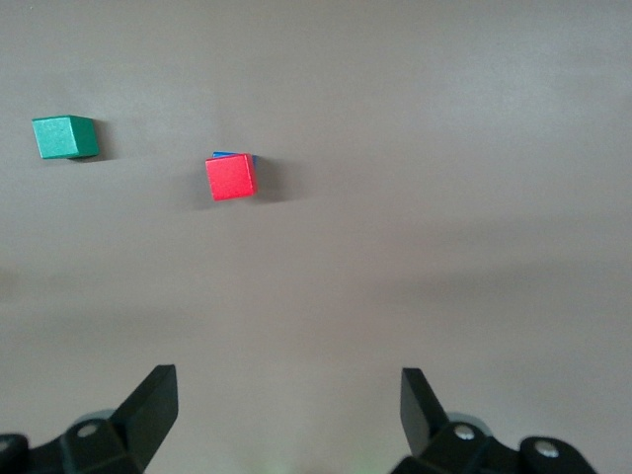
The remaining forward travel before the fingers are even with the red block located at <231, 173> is 11.9 inches.
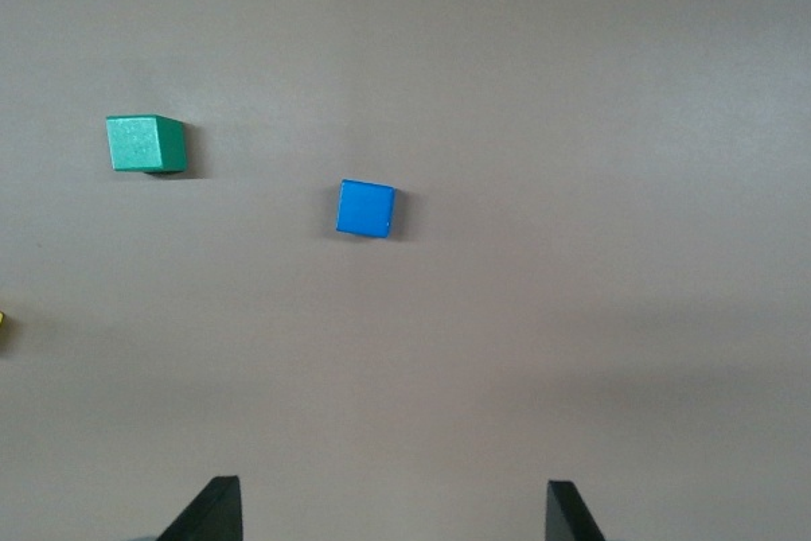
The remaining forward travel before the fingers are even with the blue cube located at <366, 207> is 13.8 inches.
